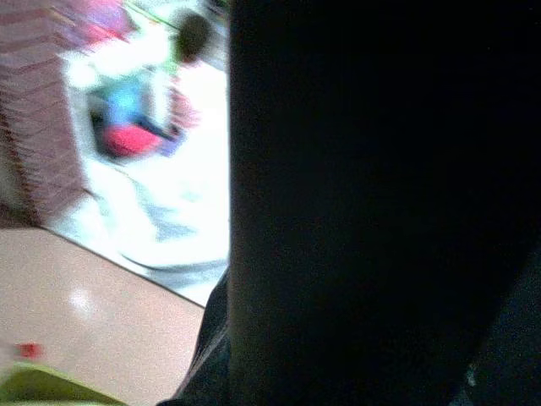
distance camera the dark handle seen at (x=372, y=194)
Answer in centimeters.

5.9

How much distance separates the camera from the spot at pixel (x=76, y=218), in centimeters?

102.1

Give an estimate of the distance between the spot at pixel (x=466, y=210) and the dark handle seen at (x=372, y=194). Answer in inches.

0.6

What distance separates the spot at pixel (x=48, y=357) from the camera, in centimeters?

76.7

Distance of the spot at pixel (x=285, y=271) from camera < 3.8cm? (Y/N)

N

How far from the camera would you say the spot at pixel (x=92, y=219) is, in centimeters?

103.1

